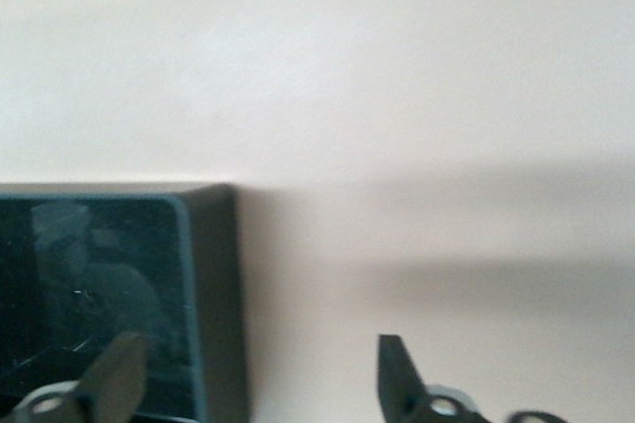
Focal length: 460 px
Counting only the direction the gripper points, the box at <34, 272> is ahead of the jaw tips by 25.7 centimetres.
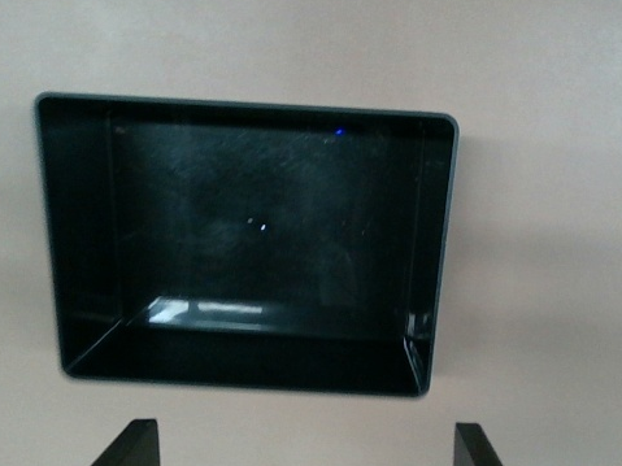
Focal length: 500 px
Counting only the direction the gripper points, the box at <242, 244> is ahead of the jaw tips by 34.4 centimetres.
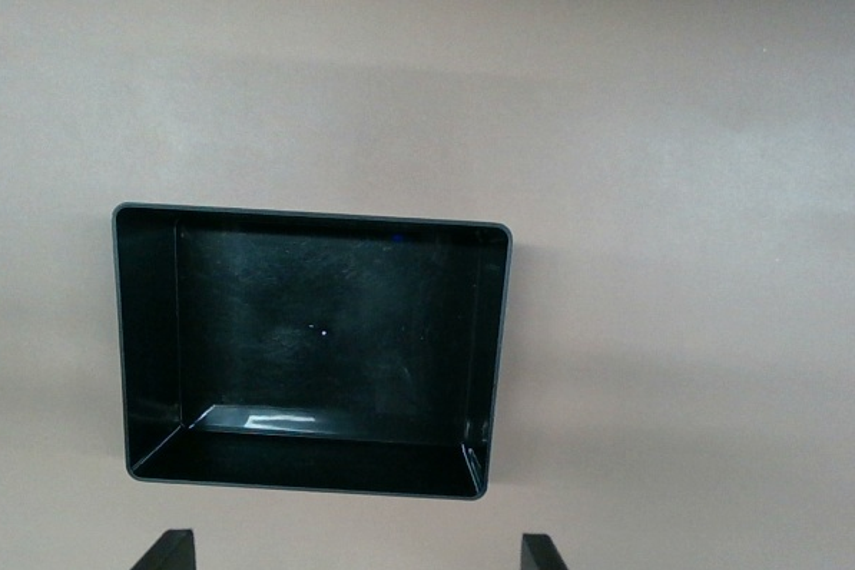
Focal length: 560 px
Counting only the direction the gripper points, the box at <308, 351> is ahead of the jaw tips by 40.6 centimetres.
